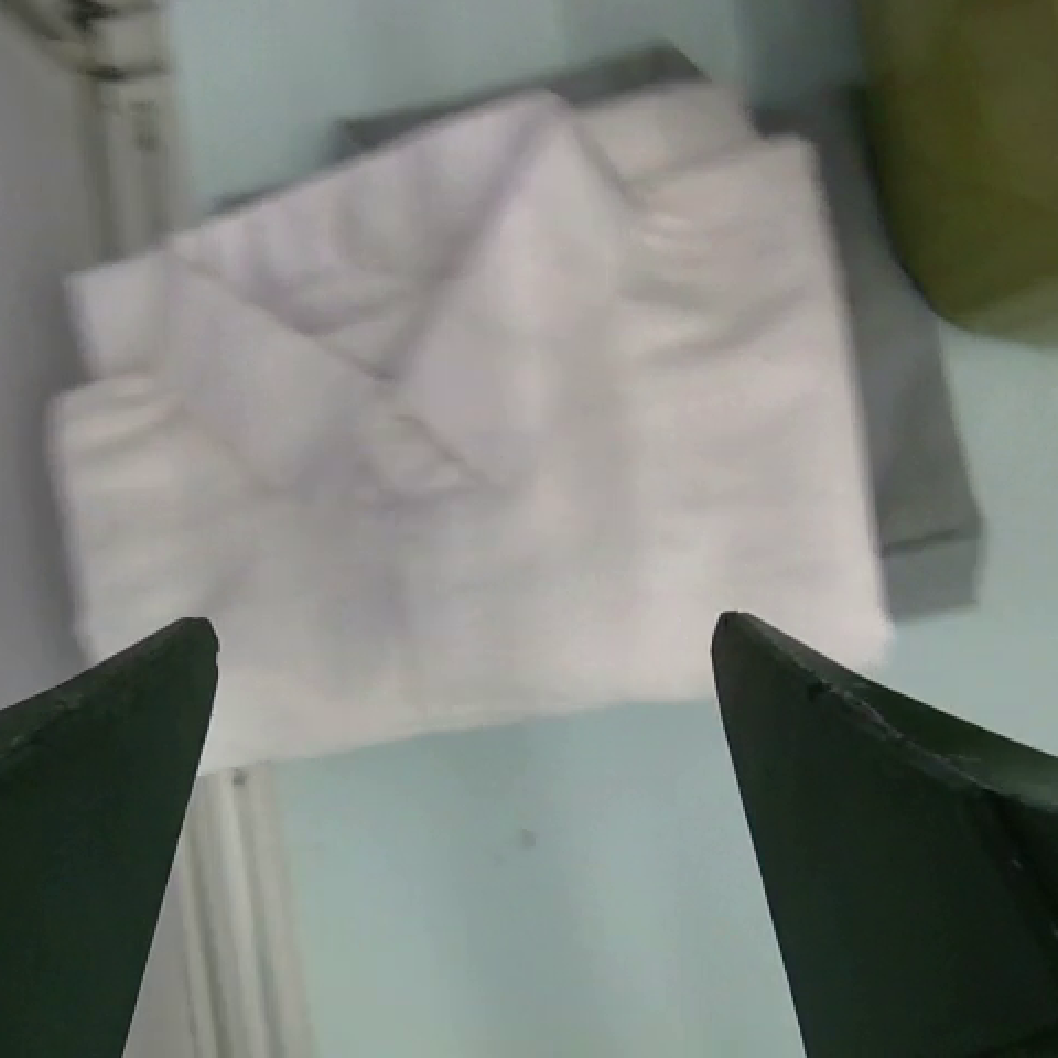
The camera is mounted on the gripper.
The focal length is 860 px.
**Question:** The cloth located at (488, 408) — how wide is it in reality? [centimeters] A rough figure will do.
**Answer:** 29 cm

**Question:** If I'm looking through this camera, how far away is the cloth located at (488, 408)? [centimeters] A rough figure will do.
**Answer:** 28 cm

